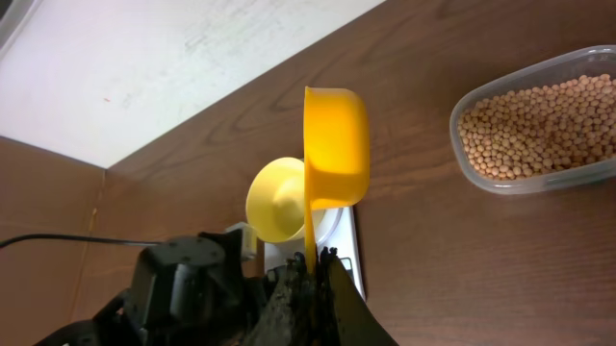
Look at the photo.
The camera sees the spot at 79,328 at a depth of 25.3 centimeters.
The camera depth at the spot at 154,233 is 72.3 centimeters.
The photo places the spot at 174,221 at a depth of 68.8 centimeters.
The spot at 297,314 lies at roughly 6.9 centimeters from the camera.
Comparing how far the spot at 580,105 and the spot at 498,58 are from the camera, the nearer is the spot at 580,105.
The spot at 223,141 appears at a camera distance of 68.1 centimeters.
